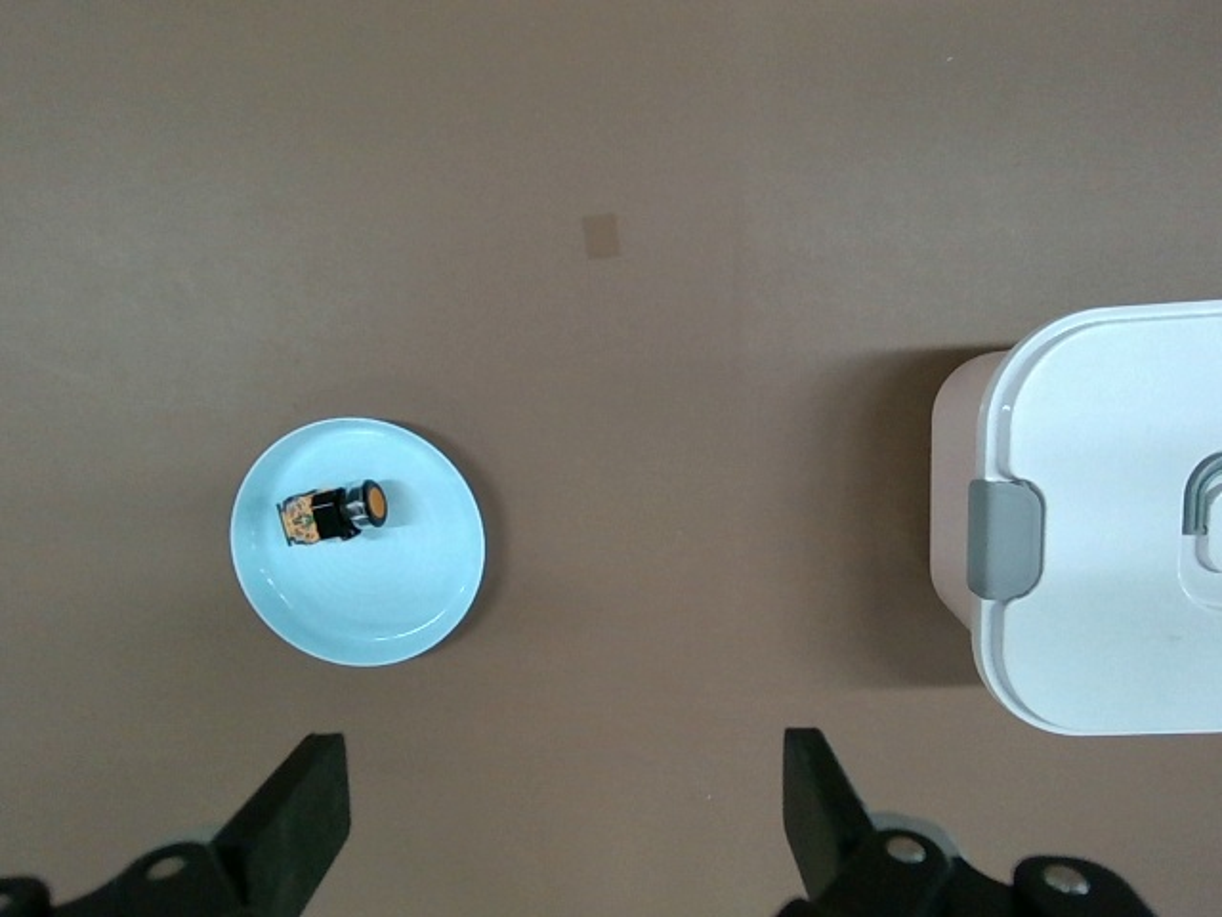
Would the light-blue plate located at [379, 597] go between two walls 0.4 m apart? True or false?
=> true
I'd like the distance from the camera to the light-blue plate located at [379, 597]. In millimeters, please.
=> 558 mm
